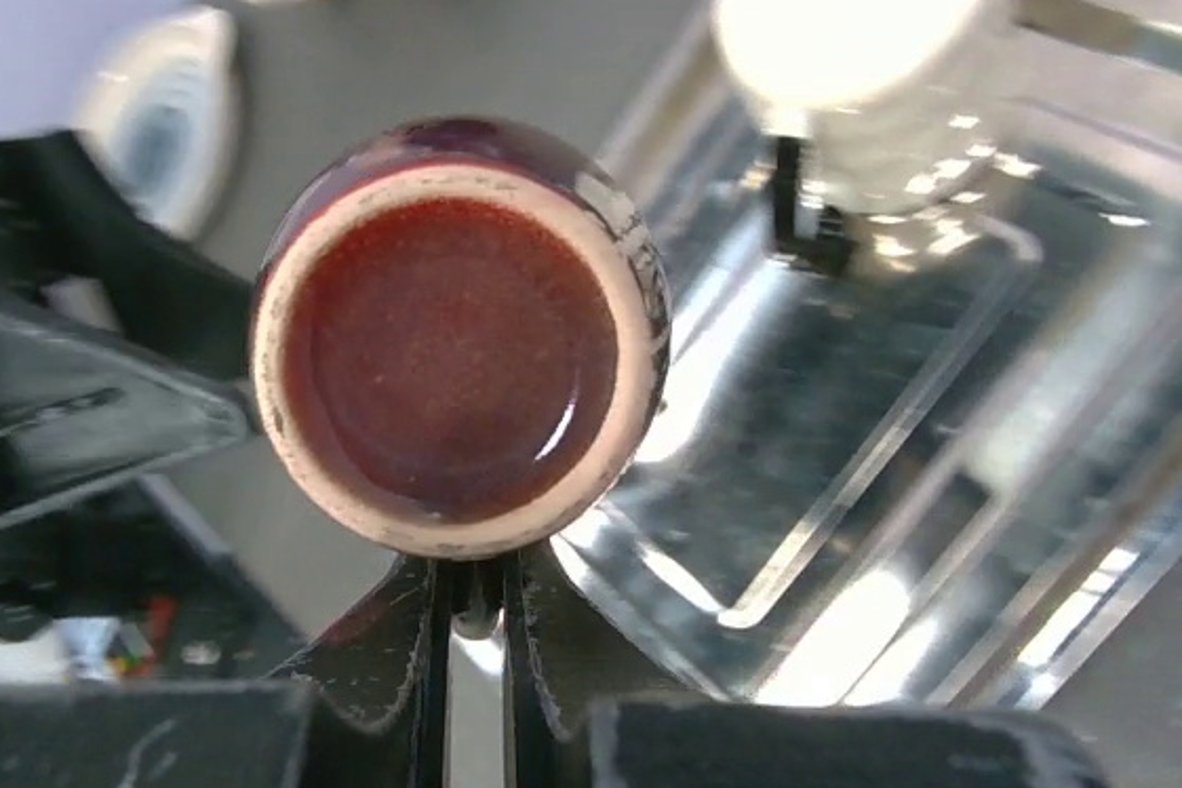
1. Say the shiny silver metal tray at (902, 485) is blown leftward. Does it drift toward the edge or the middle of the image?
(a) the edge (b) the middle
(b)
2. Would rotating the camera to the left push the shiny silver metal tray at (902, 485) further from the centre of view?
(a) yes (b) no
(a)
